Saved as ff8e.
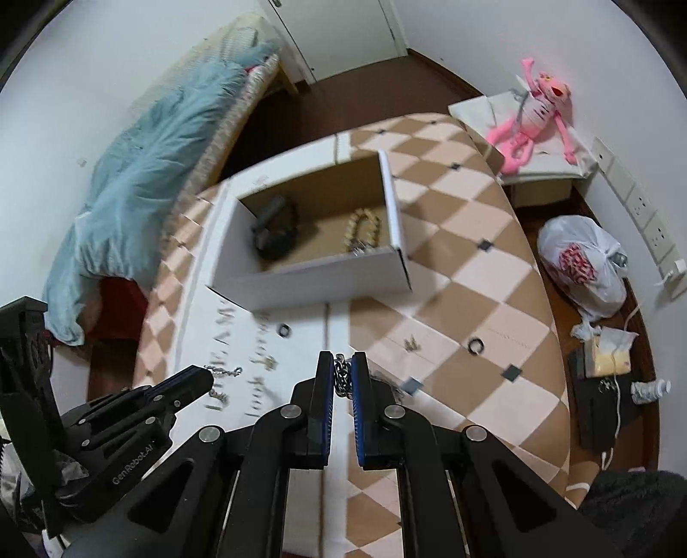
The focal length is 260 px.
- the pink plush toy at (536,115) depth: 46.0cm
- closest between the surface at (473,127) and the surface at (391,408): the surface at (391,408)
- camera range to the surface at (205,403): 25.9cm
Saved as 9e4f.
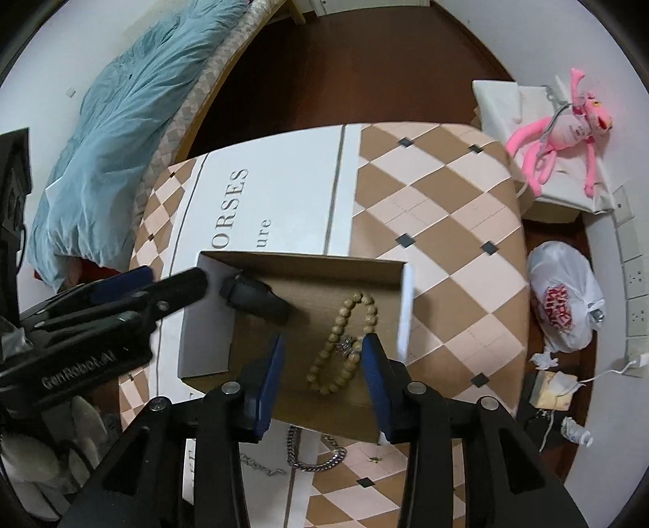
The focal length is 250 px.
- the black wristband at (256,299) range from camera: 21.0cm
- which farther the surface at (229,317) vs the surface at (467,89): the surface at (467,89)
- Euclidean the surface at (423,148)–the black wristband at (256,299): 23.4cm
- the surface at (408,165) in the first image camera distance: 30.2cm
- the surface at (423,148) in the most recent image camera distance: 23.4cm
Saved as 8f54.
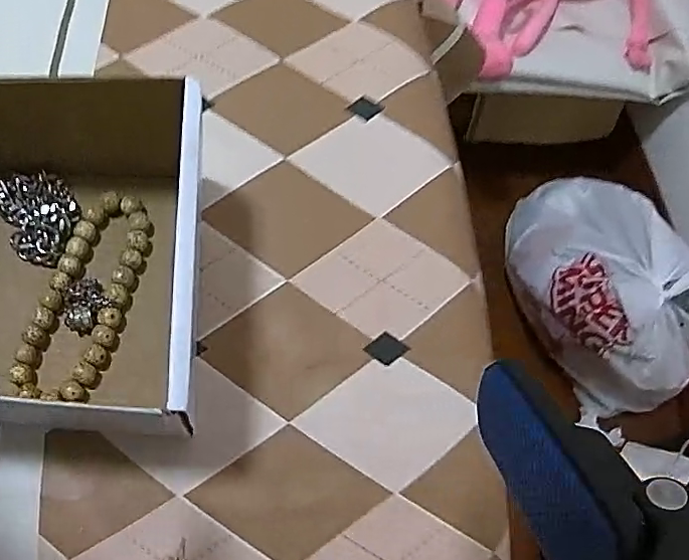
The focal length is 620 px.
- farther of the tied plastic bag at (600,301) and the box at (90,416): the tied plastic bag
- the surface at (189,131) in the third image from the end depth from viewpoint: 58.1cm
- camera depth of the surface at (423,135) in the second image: 23.7cm
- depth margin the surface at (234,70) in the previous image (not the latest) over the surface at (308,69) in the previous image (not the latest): 23.3cm
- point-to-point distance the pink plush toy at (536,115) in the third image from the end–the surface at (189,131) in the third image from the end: 100.3cm
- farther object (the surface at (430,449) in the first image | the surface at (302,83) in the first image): the surface at (302,83) in the first image
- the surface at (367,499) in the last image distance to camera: 23.5cm
